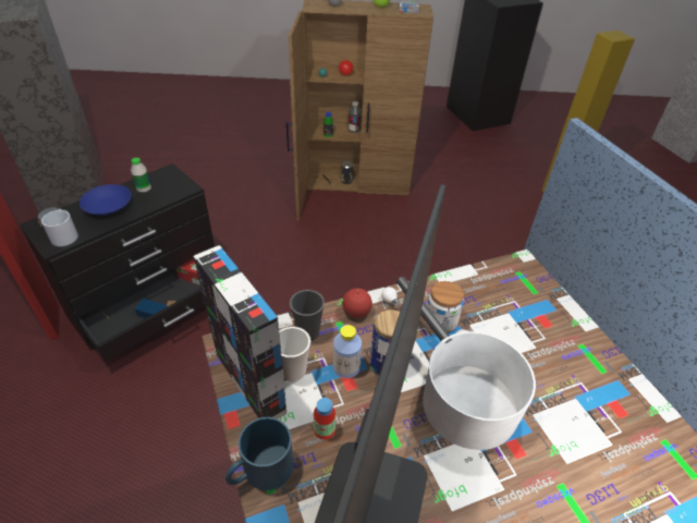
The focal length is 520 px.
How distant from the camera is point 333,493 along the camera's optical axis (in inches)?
36.73

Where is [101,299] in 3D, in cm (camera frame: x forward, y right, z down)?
(202.6, -95.2, 14.5)

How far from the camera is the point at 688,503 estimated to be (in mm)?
949

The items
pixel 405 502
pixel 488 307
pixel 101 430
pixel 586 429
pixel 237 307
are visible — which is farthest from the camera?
pixel 101 430

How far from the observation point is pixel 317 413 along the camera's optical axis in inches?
38.26

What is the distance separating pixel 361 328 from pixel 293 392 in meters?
0.23

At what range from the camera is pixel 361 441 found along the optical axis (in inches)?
19.12

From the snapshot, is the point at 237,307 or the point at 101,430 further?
the point at 101,430

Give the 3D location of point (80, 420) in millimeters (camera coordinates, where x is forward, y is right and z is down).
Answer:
(1918, -981, 579)

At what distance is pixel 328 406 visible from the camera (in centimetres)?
96.4

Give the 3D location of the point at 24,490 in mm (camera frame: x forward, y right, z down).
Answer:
(1730, -1067, 755)

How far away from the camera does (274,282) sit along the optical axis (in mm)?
2451

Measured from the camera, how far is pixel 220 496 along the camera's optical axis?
1.74m

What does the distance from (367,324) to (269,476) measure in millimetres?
432

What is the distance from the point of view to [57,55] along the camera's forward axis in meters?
2.41

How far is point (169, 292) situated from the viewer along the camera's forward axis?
223.6 centimetres

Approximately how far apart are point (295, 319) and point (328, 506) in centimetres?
38.1

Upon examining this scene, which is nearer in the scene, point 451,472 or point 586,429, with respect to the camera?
point 451,472

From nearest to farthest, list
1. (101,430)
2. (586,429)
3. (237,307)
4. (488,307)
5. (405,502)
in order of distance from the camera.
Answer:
(237,307)
(405,502)
(586,429)
(488,307)
(101,430)

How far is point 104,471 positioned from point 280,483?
3.766 ft

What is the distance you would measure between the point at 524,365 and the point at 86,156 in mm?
2337

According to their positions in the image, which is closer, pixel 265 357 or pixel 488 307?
pixel 265 357

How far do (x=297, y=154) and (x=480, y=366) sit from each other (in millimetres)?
1674
